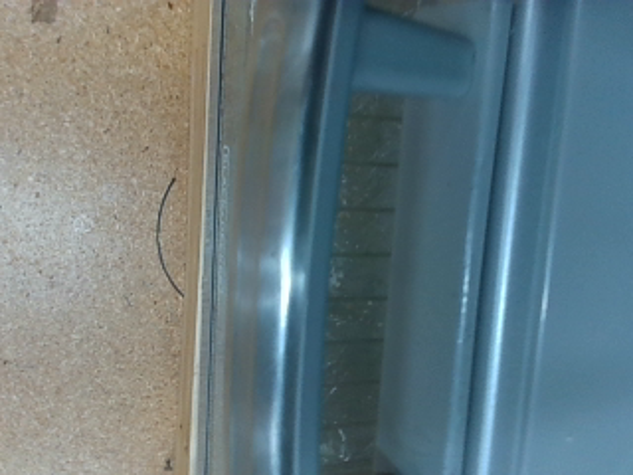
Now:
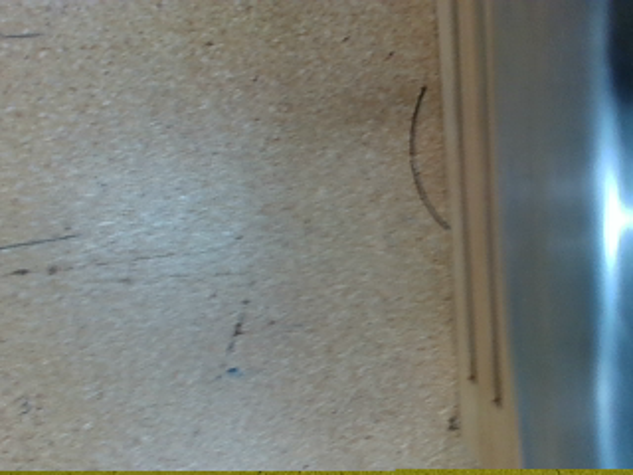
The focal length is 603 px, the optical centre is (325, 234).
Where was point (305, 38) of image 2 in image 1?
[70, 125]
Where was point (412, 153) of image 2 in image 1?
[158, 230]
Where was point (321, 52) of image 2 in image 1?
[83, 137]
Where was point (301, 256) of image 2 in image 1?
[42, 306]
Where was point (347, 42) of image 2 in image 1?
[107, 133]
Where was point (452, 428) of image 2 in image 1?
[167, 468]
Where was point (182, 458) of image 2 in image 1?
out of view
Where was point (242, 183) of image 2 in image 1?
out of view
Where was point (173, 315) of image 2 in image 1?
out of view
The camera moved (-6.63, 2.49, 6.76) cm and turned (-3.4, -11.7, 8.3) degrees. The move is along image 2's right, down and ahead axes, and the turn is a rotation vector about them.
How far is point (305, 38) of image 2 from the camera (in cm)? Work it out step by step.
Same point in image 1: (70, 125)
Lens distortion: small
Corrected for the turn = (70, 125) rotated by (3.4, 11.7, -8.3) degrees = (189, 123)
Disparity in x = 189 - 305 = -116 px
Pixels from centre = 189 - 325 = -136 px
Depth = (focal length * move right - pixels from centre * move ahead) / disparity = (603 * (-6.63) - (-136) * 6.76) / (-116) = (-3997.89 - (-919.36)) / (-116) = -3078.53 / (-116) = 26.5 cm
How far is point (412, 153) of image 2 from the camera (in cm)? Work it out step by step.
Same point in image 1: (158, 230)
Lens distortion: small
Corrected for the turn = (158, 230) rotated by (3.4, 11.7, -8.3) degrees = (283, 210)
Disparity in x = 283 - 412 = -129 px
Pixels from centre = 283 - 325 = -42 px
Depth = (focal length * move right - pixels from centre * move ahead) / disparity = (603 * (-6.63) - (-42) * 6.76) / (-129) = (-3997.89 - (-283.92)) / (-129) = -3713.97 / (-129) = 28.8 cm
